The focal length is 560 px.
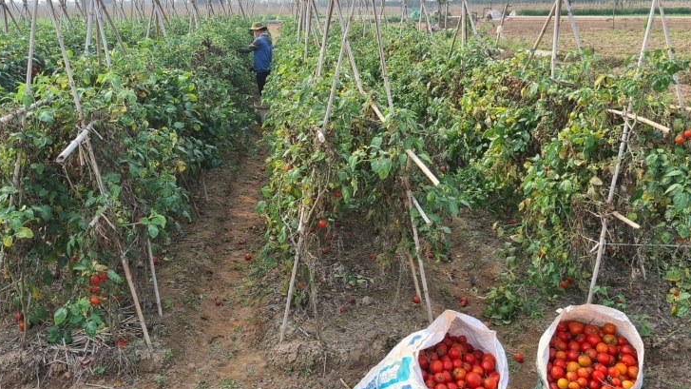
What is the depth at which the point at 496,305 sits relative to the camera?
416 centimetres

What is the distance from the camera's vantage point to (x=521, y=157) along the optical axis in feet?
15.5

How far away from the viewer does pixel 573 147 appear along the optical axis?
377 centimetres

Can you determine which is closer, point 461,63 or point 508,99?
point 508,99

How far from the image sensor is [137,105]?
12.2 feet

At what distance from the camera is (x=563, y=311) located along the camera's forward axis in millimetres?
3316

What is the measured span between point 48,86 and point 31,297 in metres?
1.29

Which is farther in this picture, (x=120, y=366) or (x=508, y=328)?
(x=508, y=328)

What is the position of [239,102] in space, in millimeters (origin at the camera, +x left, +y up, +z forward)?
(1632, 1426, 8631)

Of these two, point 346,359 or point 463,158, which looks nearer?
point 346,359

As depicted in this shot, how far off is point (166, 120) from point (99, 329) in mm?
1975

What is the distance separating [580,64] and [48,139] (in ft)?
12.1

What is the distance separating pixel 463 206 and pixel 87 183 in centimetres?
388

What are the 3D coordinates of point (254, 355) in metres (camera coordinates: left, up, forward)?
(0.59, -1.04, 3.67)

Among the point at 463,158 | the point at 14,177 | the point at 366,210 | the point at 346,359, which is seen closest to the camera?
the point at 14,177

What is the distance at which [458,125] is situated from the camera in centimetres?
499

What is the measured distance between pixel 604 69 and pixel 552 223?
143 cm

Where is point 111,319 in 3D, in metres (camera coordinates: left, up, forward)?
(1.42, -0.76, 3.41)

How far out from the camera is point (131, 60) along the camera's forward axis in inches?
196

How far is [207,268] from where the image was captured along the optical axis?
4806 mm

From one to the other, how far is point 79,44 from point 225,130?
559cm

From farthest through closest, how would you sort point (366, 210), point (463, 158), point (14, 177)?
point (463, 158)
point (366, 210)
point (14, 177)

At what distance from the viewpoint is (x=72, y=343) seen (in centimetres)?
340
